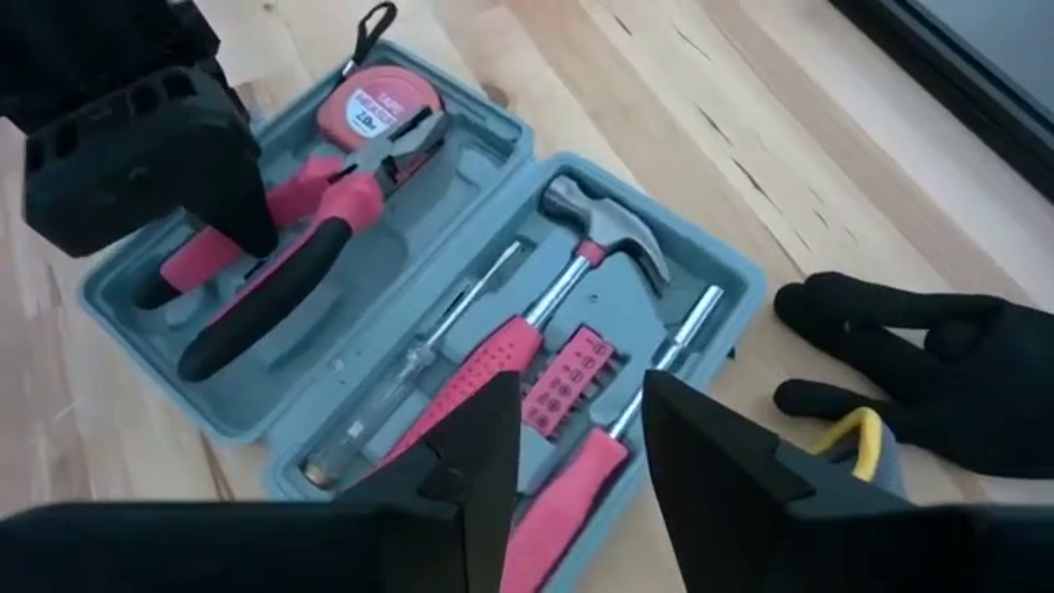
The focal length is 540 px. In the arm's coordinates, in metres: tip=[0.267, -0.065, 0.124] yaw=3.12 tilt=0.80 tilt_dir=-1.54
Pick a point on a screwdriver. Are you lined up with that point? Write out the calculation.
Screwdriver: pixel (550, 524)
Spot straight below the gripper: (570, 468)
Gap right in the picture ≈ -0.009 m
Gap up in the picture ≈ -0.021 m
Picture right, in the arm's axes = (cos(yaw), sin(yaw)) = (cos(3.12), sin(3.12)) = (-1.000, 0.022)
Picture up, in the arm's axes = (-sin(yaw), cos(yaw)) = (-0.022, -1.000)
Move = gap right × picture right + gap up × picture up = -0.009 × (-1.000, 0.022) + (-0.021) × (-0.022, -1.000) = (0.009, 0.021) m
New position = tip + move = (0.267, -0.065) + (0.009, 0.021) = (0.276, -0.044) m
Length of the move = √(0.009² + 0.021²) = 0.023 m
Lined up (within 0.02 m)? 0.023 ≥ 0.02, so no
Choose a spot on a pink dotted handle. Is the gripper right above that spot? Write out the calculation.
Pink dotted handle: pixel (506, 351)
Spot straight below the gripper: (570, 468)
Gap right in the picture ≈ -0.027 m
Gap up in the picture ≈ 0.047 m
Picture right, in the arm's axes = (cos(yaw), sin(yaw)) = (cos(3.12), sin(3.12)) = (-1.000, 0.022)
Picture up, in the arm's axes = (-sin(yaw), cos(yaw)) = (-0.022, -1.000)
Move = gap right × picture right + gap up × picture up = -0.027 × (-1.000, 0.022) + 0.047 × (-0.022, -1.000) = (0.026, -0.048) m
New position = tip + move = (0.267, -0.065) + (0.026, -0.048) = (0.293, -0.113) m
Length of the move = √(0.026² + (-0.048)²) = 0.055 m
Lined up (within 0.02 m)? 0.055 ≥ 0.02, so no
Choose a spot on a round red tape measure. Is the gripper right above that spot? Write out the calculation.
Round red tape measure: pixel (382, 93)
Spot straight below the gripper: (570, 468)
Gap right in the picture ≈ -0.095 m
Gap up in the picture ≈ 0.190 m
Picture right, in the arm's axes = (cos(yaw), sin(yaw)) = (cos(3.12), sin(3.12)) = (-1.000, 0.022)
Picture up, in the arm's axes = (-sin(yaw), cos(yaw)) = (-0.022, -1.000)
Move = gap right × picture right + gap up × picture up = -0.095 × (-1.000, 0.022) + 0.190 × (-0.022, -1.000) = (0.091, -0.192) m
New position = tip + move = (0.267, -0.065) + (0.091, -0.192) = (0.358, -0.257) m
Length of the move = √(0.091² + (-0.192)²) = 0.212 m
Lined up (within 0.02 m)? 0.212 ≥ 0.02, so no
